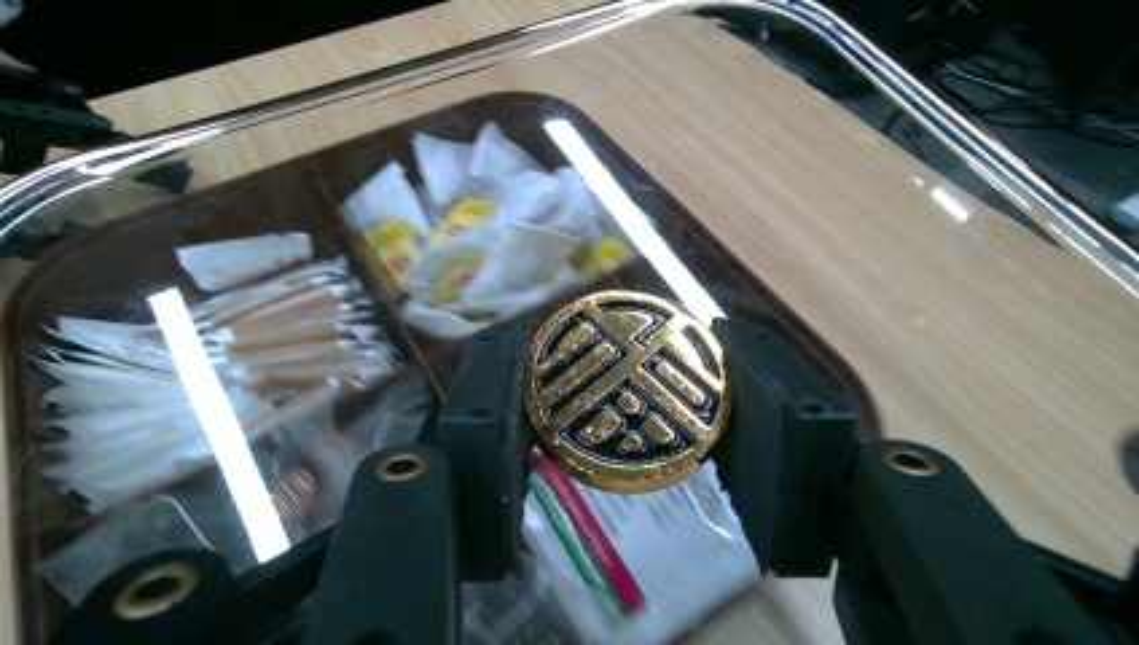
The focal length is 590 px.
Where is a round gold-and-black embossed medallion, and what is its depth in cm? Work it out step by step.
Position in the image: (627, 396)
Endpoints: (627, 291), (627, 490)
Size in the image = 490 − 291 = 199 px
Real size ≈ 3.2 cm
Distance from the camera = focal length × real size / size in the image = 590 × 3.2 / 199 = 9.5 cm
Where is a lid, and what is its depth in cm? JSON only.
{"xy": [603, 151], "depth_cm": 28.6}
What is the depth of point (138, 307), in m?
0.244
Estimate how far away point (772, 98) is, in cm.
41.5
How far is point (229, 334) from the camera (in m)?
0.236
